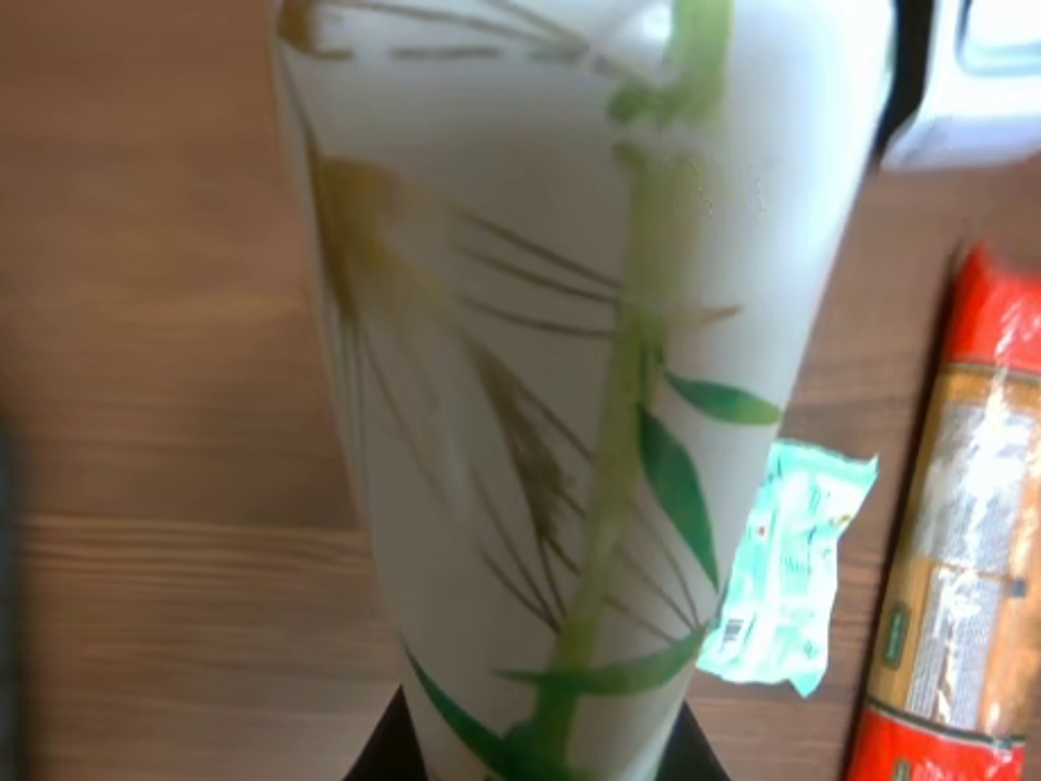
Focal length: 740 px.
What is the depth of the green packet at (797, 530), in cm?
38.7
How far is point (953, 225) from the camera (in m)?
0.409
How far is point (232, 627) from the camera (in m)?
0.391
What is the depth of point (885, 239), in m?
0.408
